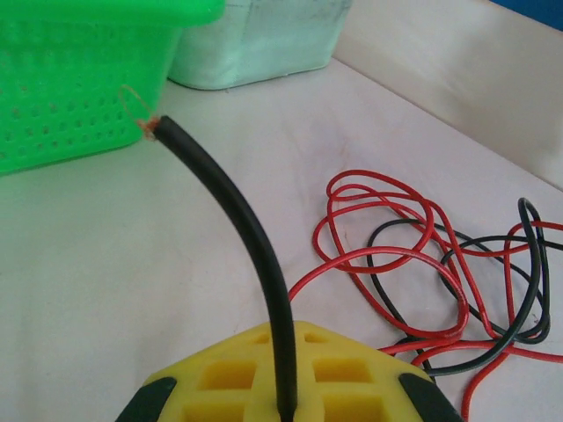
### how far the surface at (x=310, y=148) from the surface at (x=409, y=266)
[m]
0.124 meters.

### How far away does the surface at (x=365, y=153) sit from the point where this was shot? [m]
0.306 meters.

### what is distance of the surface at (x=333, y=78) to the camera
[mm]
421 millimeters.

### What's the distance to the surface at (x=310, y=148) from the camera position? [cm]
28.4 centimeters.

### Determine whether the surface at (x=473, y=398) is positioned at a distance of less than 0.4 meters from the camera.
Yep.

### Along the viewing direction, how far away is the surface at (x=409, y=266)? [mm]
216 millimeters.

